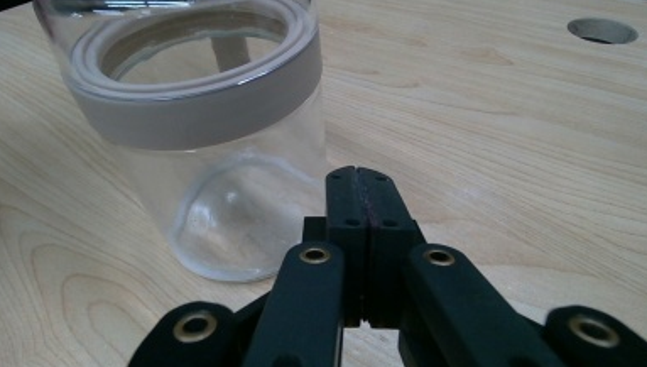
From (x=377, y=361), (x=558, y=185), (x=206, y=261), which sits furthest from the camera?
(x=558, y=185)

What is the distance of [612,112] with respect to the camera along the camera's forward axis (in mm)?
222

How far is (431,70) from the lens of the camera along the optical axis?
0.882ft

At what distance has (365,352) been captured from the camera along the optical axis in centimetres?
13.4

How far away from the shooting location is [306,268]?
0.07 meters

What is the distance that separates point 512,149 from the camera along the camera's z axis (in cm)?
20.5

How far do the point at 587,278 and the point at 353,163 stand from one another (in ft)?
0.39

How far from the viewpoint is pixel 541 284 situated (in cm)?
14.8

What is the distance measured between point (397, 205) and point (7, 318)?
0.559 ft

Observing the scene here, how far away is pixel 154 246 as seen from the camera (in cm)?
17.4

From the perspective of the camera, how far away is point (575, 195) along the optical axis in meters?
0.18

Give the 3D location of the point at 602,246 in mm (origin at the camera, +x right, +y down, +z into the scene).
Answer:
(122, 27, 159)

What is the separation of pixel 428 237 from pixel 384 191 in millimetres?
81

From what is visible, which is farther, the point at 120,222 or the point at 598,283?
the point at 120,222

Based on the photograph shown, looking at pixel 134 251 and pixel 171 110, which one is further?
pixel 134 251

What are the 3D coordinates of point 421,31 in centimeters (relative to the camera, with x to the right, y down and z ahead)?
(8.4, -13.0, 31.3)

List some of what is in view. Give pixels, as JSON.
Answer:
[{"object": "jar", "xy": [196, 136]}]

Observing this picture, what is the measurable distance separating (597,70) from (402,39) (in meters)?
0.14
